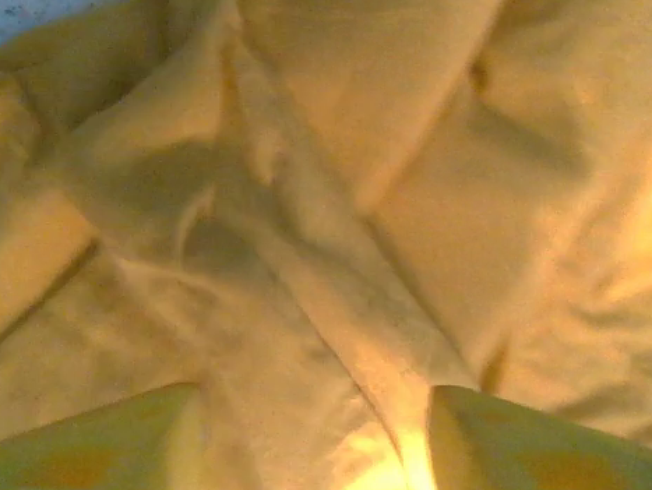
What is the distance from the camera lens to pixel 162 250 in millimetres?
141

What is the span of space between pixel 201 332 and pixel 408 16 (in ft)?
0.335

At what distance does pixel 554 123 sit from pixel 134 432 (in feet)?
0.459

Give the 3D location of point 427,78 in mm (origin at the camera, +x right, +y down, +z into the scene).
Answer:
(27, -45, 145)

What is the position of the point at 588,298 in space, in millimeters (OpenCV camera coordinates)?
(123, 24, 258)

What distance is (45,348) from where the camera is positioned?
0.480 ft

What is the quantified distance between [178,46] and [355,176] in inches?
2.43

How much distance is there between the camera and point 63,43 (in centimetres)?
13.7

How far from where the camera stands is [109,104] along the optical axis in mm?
145

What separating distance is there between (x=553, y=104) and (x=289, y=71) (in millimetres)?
77

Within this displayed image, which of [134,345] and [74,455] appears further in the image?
[134,345]

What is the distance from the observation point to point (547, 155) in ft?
0.521

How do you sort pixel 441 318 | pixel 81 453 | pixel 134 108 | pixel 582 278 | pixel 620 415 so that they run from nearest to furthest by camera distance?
pixel 81 453 → pixel 134 108 → pixel 441 318 → pixel 582 278 → pixel 620 415

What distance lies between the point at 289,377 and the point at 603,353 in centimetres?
19.4

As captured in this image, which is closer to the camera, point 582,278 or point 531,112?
point 531,112

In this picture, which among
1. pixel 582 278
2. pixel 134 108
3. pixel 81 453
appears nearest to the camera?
pixel 81 453

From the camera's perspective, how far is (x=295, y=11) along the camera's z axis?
0.497ft

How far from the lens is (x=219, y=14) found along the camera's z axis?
0.472 ft

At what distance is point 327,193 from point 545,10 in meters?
0.085

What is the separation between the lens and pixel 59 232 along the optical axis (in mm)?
145

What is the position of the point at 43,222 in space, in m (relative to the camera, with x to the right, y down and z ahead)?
(-0.075, -0.006, 0.142)

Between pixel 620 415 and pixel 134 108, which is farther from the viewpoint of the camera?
pixel 620 415

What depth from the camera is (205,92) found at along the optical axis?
5.69 inches
